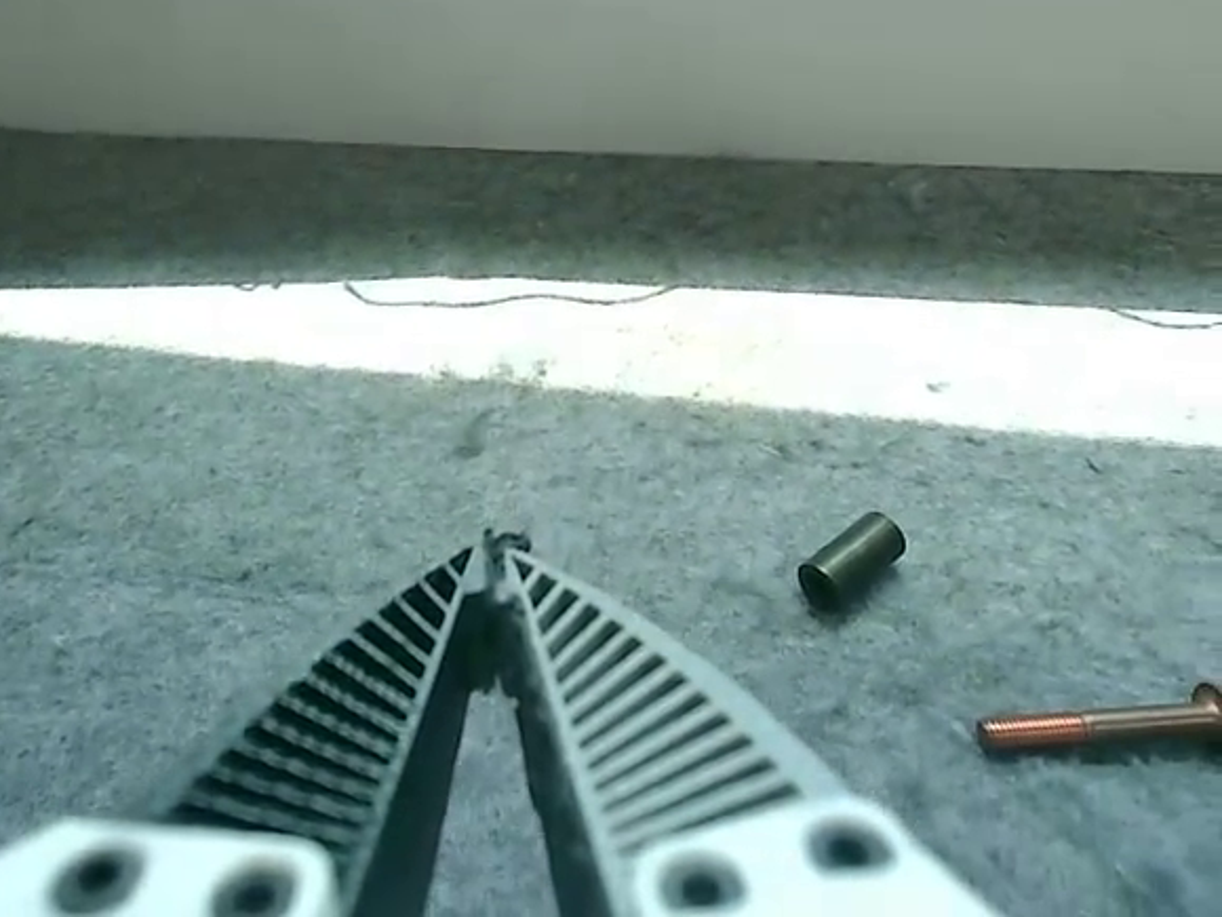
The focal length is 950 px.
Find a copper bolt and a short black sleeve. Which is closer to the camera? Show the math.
Copper bolt: pixel (1100, 724), depth ~ 27.2 cm
Short black sleeve: pixel (854, 561), depth ~ 30.6 cm
Comparison: 27.2 < 30.6
Answer: copper bolt
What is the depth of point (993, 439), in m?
0.362
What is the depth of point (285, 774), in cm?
8.8
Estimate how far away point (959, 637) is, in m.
0.301
